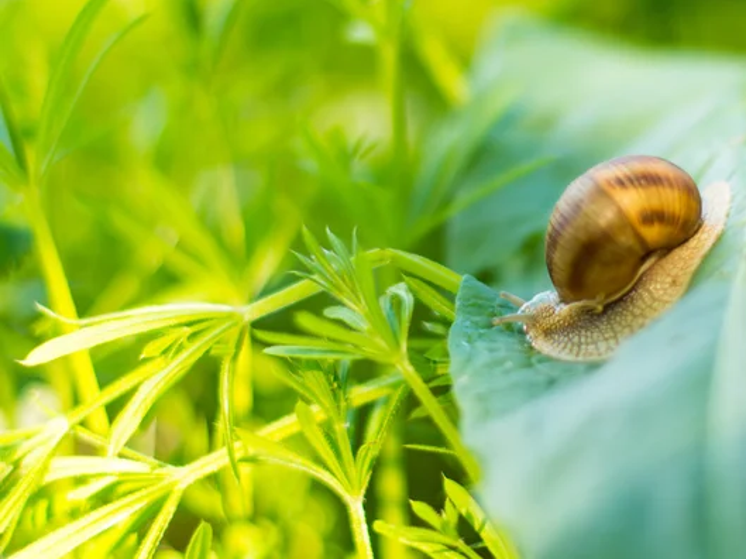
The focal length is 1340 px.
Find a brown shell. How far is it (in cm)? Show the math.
Pixel: (618, 225)
Edges: (552, 280), (684, 171)
Apparent size = √((684 − 552)² + (280 − 171)²) = 171 px
Physical size ≈ 3.6 cm
Depth = focal length × physical size ÷ apparent size = 1340 × 3.6 ÷ 171 = 28.2 cm
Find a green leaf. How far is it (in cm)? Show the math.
Pixel: (120, 331)
Edges: (21, 362), (230, 308)
Apparent size = √((230 − 21)² + (362 − 308)²) = 216 px
Physical size ≈ 4.1 cm
Depth = focal length × physical size ÷ apparent size = 1340 × 4.1 ÷ 216 = 25.4 cm
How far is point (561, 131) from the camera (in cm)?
38.1
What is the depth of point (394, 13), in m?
0.33
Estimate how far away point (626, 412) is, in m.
0.22
